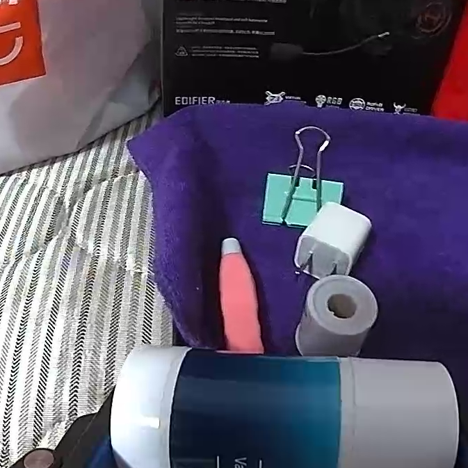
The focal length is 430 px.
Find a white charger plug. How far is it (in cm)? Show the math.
Position in the image: (334, 240)
Edges: (314, 276), (348, 209)
Apparent span = sqrt((348 - 314)^2 + (276 - 209)^2) = 75 px
Physical span ≈ 3.6 cm
Depth = focal length * physical span / apparent span = 430 * 3.6 / 75 = 20.6 cm
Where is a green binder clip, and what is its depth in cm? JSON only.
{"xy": [302, 197], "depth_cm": 22.6}
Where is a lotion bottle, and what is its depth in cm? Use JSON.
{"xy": [284, 421], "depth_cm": 8.5}
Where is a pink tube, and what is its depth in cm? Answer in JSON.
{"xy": [240, 293], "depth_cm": 18.5}
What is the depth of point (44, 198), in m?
0.230
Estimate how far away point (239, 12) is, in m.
0.239
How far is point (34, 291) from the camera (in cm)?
18.9
